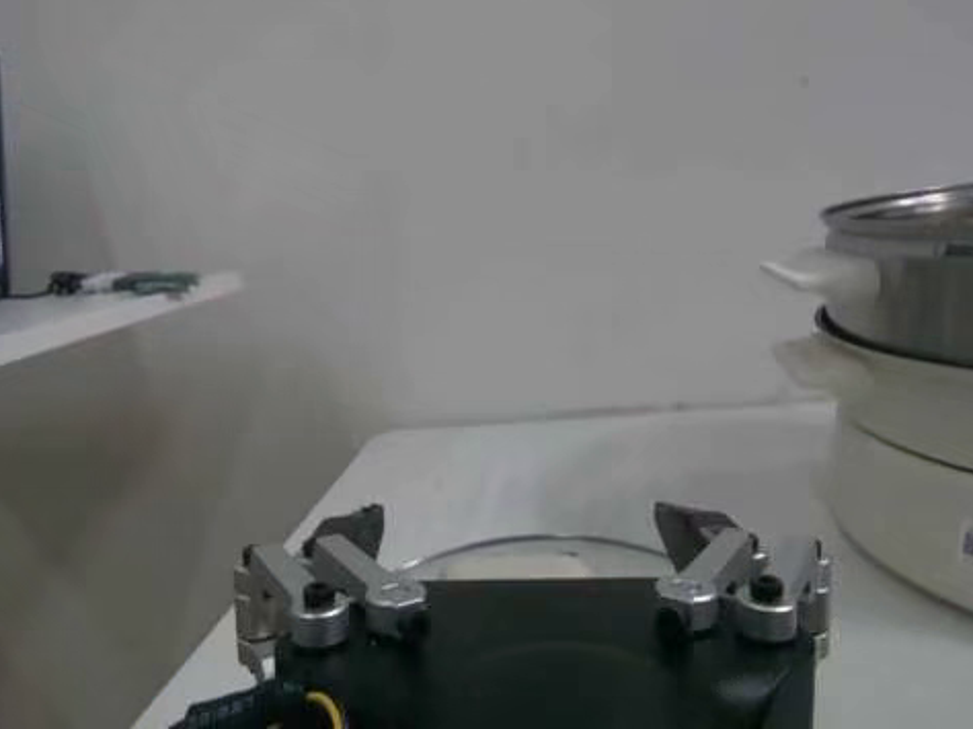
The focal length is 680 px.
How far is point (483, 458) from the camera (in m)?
0.67
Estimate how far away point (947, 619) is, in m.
0.37
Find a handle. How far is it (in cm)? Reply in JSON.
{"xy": [838, 276], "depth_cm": 37.8}
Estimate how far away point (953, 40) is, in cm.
62.3
